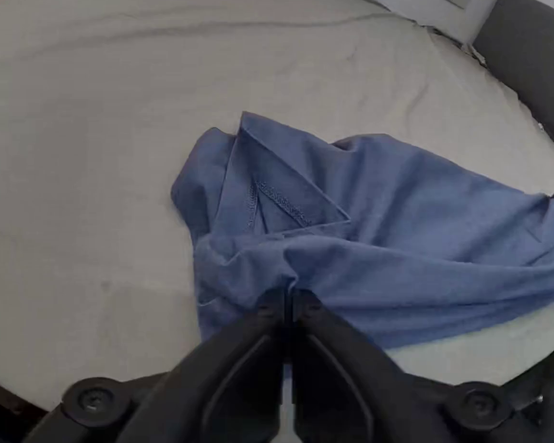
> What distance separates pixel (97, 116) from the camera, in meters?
0.166m.
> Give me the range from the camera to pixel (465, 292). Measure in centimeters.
The camera is 14.7cm from pixel (465, 292).
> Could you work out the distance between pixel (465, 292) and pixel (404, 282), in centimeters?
roughly 5.2cm
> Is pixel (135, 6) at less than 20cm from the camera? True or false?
False
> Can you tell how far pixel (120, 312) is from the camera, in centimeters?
About 11.5cm from the camera.
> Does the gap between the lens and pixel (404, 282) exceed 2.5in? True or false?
True
